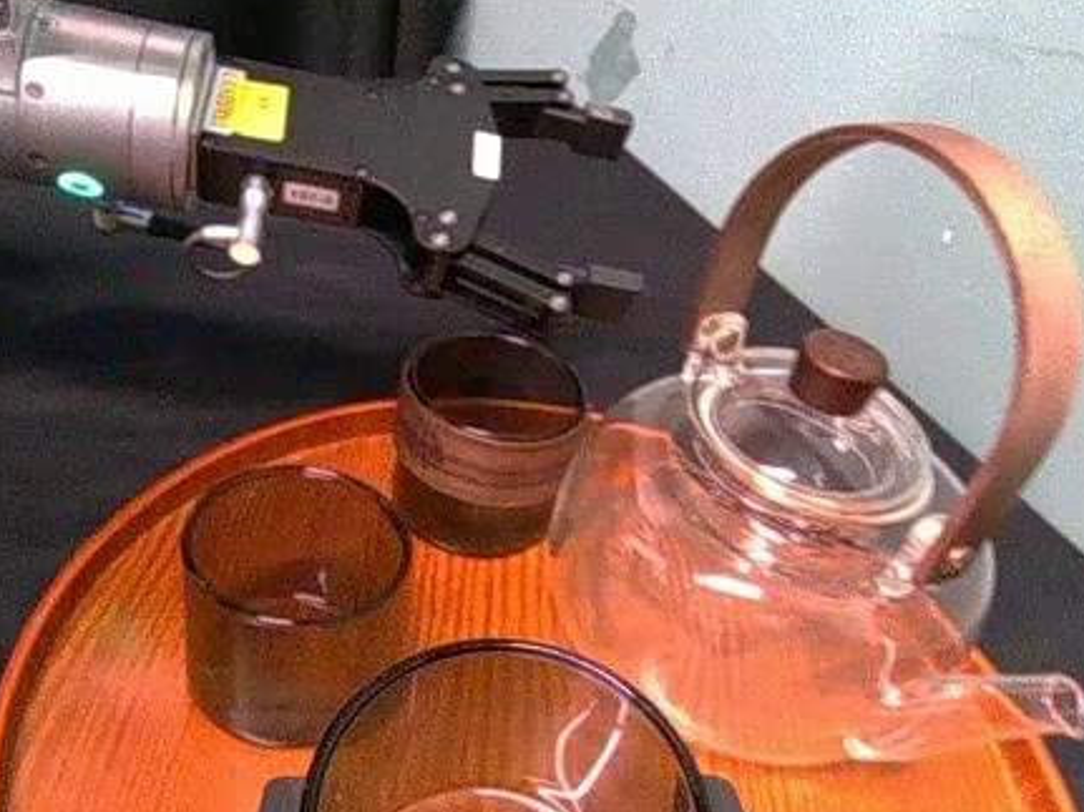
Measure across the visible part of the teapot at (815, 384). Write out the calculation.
Real size ≈ 18.5 cm
Edge pixels: (812, 137), (820, 763)
Size in the image = sqrt((820 - 812)^2 + (763 - 137)^2) = 626 px
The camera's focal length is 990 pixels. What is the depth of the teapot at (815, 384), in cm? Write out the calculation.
Depth = focal length * real size / size in the image = 990 * 18.5 / 626 = 29.3 cm
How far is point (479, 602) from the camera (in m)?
0.36
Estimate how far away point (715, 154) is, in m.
0.66
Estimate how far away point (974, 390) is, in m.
0.49
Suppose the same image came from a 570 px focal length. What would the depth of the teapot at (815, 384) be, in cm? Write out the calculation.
Depth = focal length * real size / size in the image = 570 * 18.5 / 626 = 16.8 cm
